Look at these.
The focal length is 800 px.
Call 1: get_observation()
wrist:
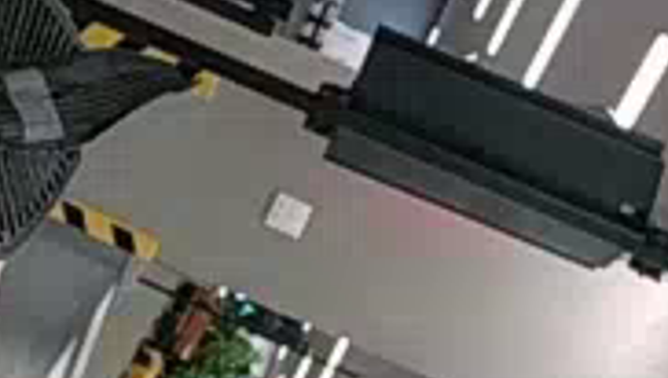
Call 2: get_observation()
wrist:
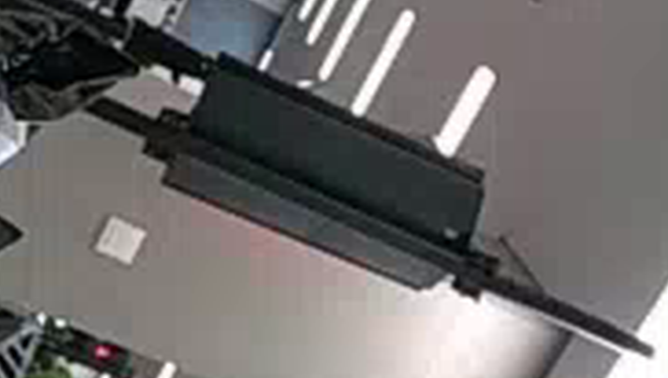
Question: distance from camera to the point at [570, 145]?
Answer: roughly 10.6 ft

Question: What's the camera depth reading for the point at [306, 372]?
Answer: roughly 8.7 ft

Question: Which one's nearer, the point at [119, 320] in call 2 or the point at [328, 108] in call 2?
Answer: the point at [328, 108] in call 2

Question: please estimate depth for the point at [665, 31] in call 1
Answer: roughly 13.5 ft

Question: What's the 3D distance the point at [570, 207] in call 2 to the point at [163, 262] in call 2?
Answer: roughly 5.1 ft

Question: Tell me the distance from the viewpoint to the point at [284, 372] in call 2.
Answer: roughly 8.7 ft

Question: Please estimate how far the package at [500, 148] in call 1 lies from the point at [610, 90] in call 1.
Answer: roughly 10.4 ft

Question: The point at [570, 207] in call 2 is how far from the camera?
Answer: roughly 10.0 ft

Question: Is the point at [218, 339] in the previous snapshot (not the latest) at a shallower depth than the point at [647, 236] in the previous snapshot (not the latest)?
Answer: no

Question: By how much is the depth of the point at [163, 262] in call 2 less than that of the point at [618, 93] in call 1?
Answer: 6.6 ft

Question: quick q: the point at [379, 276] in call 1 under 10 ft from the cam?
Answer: yes

